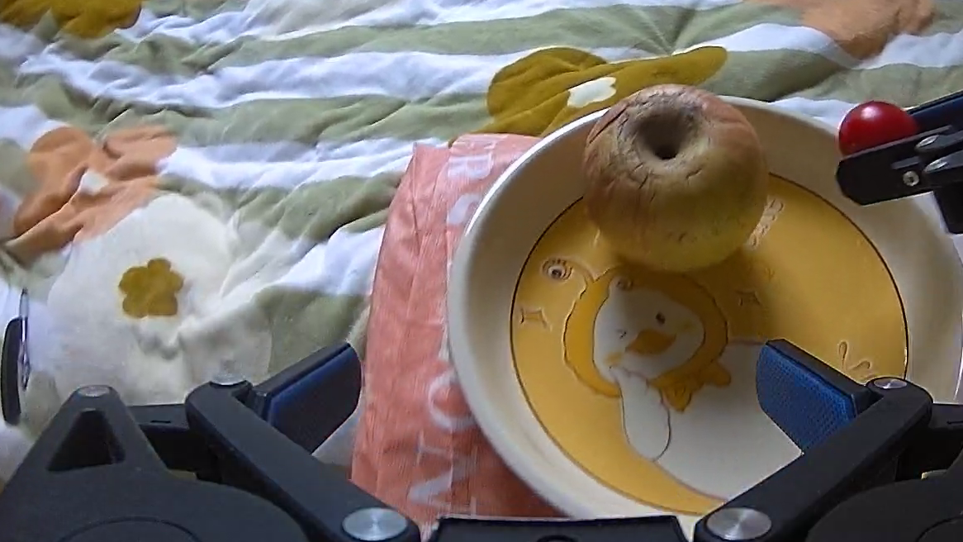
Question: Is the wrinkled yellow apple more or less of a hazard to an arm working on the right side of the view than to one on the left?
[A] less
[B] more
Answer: [B] more

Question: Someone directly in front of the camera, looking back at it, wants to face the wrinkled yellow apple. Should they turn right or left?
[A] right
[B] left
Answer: [B] left

